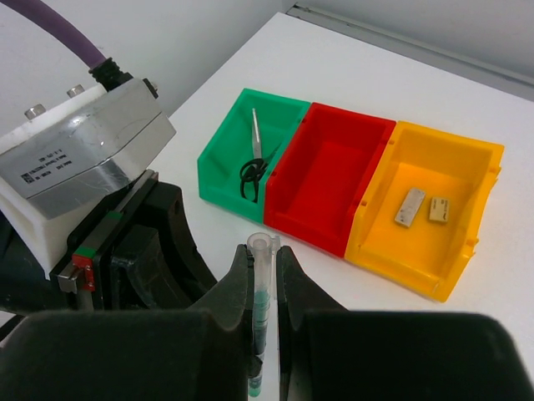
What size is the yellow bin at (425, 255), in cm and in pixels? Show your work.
Actual size ≈ 18.4 cm
Opposite edges: (399, 283), (446, 133)
Size in pixels = √((446 − 399)² + (283 − 133)²) = 157 px
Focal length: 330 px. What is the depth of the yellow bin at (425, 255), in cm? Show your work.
Distance = focal length × actual size ÷ size in pixels = 330 × 18.4 ÷ 157 = 38.7 cm
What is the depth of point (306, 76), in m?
0.60
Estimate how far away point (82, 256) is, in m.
0.12
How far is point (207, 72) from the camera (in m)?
0.77
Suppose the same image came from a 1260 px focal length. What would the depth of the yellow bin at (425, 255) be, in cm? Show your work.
Distance = focal length × actual size ÷ size in pixels = 1260 × 18.4 ÷ 157 = 147.7 cm
